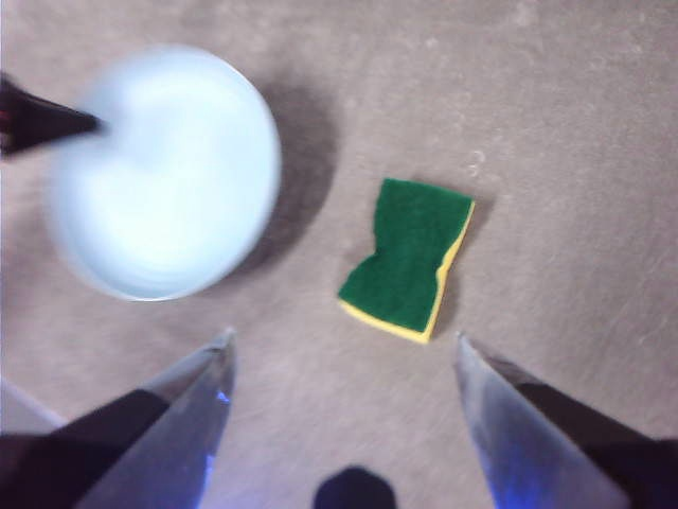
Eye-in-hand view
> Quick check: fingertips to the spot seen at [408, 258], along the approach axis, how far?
7.2 in
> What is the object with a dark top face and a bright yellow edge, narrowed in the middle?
A scrubbing sponge.
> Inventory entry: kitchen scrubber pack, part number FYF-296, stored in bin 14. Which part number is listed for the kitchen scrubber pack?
The part number listed is FYF-296.
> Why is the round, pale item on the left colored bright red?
It isn't red; it's pale bluish white.
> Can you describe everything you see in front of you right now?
A green and yellow sponge lies on a grayish-brown surface near the middle of my view. To its left, a dark gripper-like tip reaches in from the edge and touches or holds a pale, round plate. At the bottom, the two blurry fingers of my own gripper come in from either side, with a dark rounded shape between them.
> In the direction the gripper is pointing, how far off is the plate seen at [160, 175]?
11.9 in
